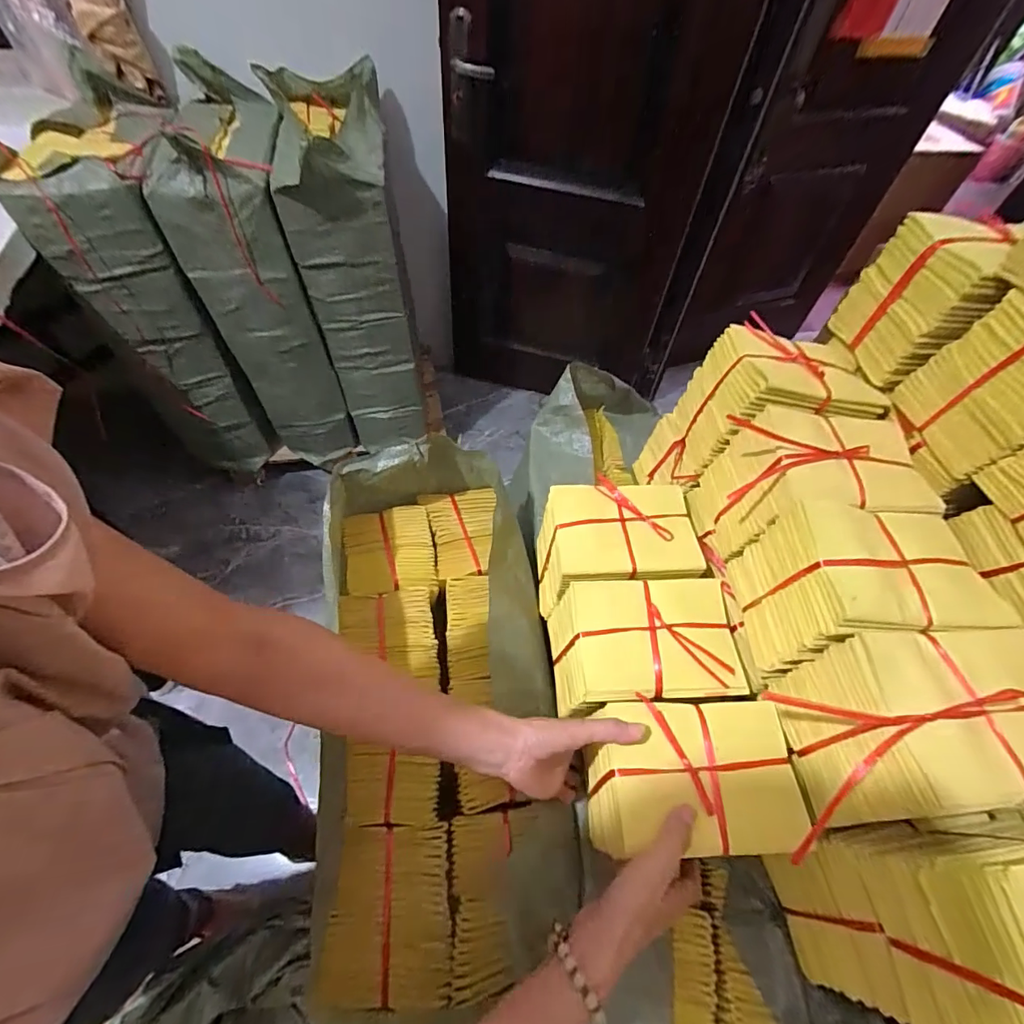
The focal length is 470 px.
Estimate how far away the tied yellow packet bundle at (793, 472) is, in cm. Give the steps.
Edges: (685, 498), (908, 447)
Actual span ≈ 25.5 cm
Span in pixels = sqrt((908 - 685)^2 + (498 - 447)^2) = 229 px
Depth = focal length * actual span / span in pixels = 470 * 25.5 / 229 = 52.3 cm
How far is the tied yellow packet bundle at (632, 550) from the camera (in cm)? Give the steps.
Edges: (537, 561), (705, 561)
Actual span ≈ 21.1 cm
Span in pixels = 705 - 537 = 168 px
Depth = focal length * actual span / span in pixels = 470 * 21.1 / 168 = 59.0 cm
